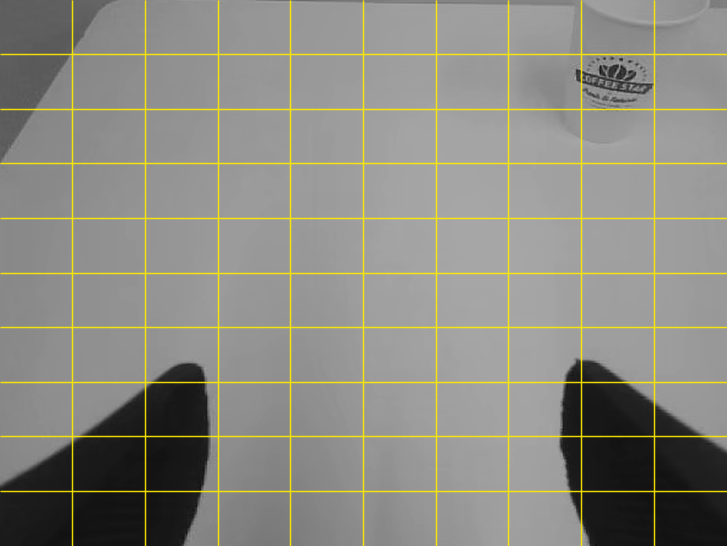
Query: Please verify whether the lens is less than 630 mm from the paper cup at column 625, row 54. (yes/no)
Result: yes
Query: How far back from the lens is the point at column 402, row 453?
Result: roughly 355 mm
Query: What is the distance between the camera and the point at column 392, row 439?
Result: roughly 361 mm
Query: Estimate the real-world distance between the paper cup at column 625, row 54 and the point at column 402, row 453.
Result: roughly 317 mm
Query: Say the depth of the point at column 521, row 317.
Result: roughly 405 mm
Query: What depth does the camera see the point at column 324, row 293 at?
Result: roughly 425 mm
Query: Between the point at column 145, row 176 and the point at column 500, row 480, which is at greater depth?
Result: the point at column 145, row 176
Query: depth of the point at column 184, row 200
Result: roughly 486 mm
